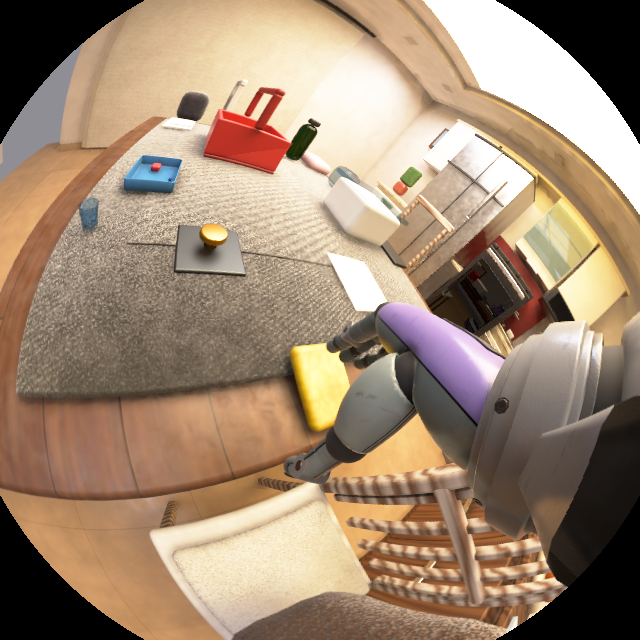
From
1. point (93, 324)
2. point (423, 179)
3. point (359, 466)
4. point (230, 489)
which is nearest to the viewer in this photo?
point (93, 324)

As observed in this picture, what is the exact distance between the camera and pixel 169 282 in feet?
0.974

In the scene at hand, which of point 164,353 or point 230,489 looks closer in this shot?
point 164,353

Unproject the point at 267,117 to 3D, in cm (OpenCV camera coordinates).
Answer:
(-19.0, -73.2, 53.9)

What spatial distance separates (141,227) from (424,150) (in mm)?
4076

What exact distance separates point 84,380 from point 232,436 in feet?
0.703

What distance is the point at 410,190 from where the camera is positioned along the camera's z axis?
2939 mm

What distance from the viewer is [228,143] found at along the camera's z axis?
0.590m

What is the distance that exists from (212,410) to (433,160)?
371.0cm

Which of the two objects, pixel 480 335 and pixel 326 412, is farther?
pixel 480 335

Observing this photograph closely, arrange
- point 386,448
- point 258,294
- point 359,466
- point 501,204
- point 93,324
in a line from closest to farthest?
1. point 93,324
2. point 258,294
3. point 359,466
4. point 386,448
5. point 501,204

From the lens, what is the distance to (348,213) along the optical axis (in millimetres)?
762

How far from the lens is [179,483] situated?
0.568ft

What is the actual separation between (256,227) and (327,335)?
0.323 meters

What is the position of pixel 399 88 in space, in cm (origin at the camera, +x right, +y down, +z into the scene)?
(129.8, -378.0, 196.8)

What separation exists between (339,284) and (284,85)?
3.125 m

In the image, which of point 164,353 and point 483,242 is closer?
point 164,353

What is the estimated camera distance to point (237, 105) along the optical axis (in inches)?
66.26

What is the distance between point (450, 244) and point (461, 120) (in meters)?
2.299

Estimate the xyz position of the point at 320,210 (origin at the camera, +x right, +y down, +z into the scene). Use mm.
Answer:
(2, -447, 822)

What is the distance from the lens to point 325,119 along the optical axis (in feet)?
7.782

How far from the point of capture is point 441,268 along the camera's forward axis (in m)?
2.132

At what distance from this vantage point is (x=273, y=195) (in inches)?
26.35
